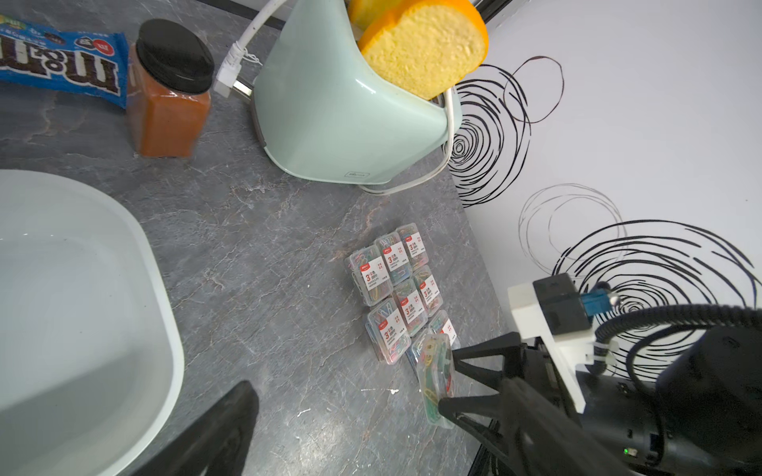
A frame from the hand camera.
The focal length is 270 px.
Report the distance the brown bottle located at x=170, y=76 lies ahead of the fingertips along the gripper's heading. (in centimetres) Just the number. 14.2
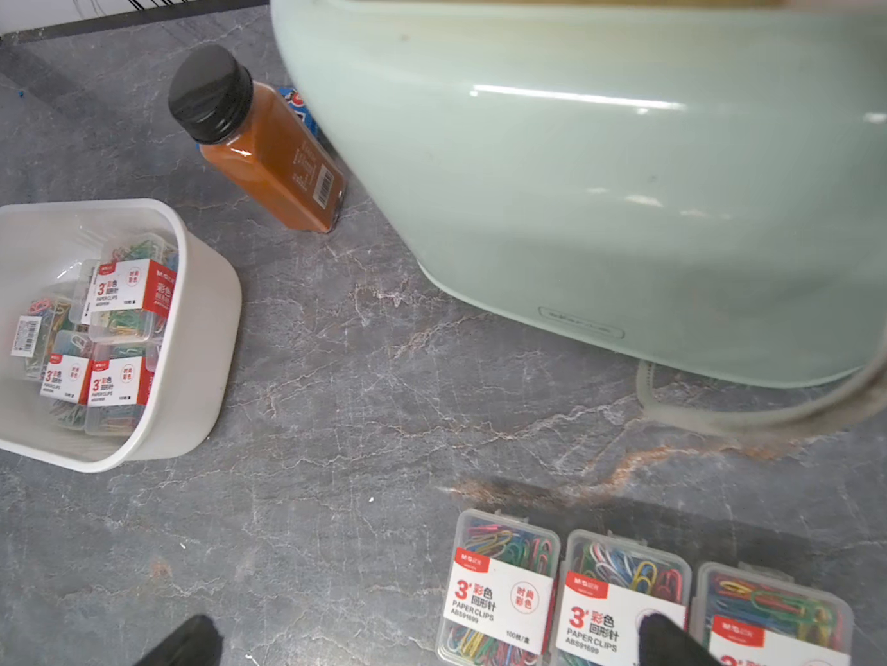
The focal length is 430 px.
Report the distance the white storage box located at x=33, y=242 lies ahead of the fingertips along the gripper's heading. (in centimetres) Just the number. 29.6
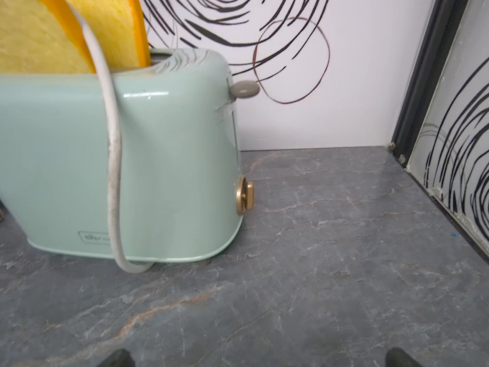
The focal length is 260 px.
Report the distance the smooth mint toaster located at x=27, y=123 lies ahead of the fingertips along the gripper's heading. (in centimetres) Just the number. 12.3
